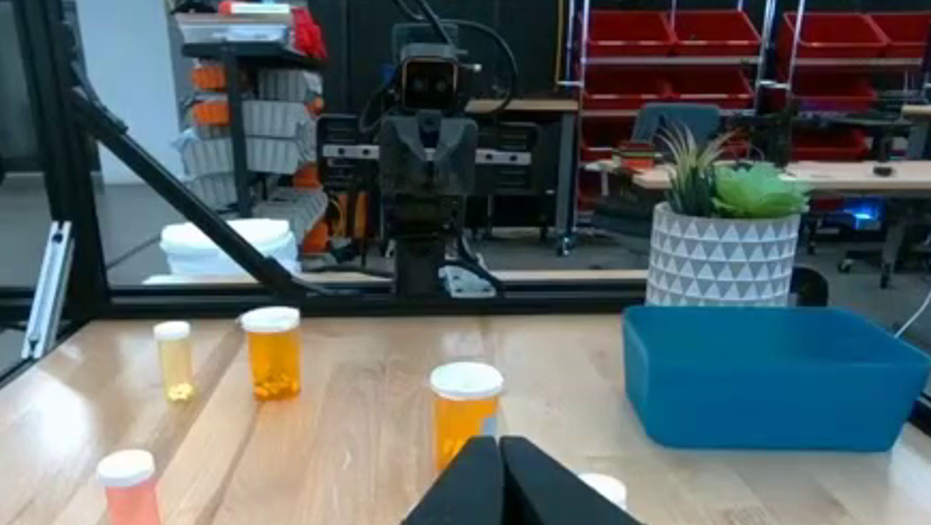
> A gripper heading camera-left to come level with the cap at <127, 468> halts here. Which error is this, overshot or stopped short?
stopped short
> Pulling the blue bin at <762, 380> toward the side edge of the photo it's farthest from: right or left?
left
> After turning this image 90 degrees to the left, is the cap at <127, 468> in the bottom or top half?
bottom
